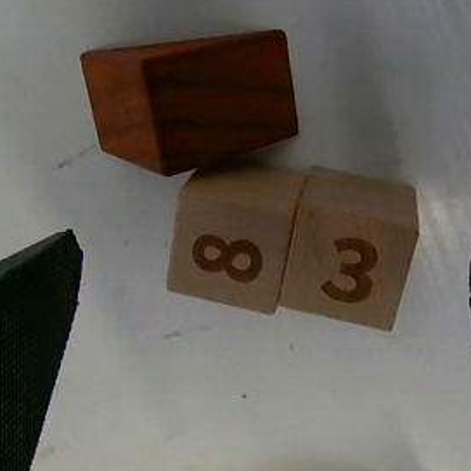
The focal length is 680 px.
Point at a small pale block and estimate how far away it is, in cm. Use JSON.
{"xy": [354, 246], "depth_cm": 16.6}
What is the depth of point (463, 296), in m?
0.199
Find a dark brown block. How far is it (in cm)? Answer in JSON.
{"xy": [184, 106], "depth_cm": 16.6}
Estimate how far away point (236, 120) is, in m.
0.175
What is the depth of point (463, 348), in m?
0.205
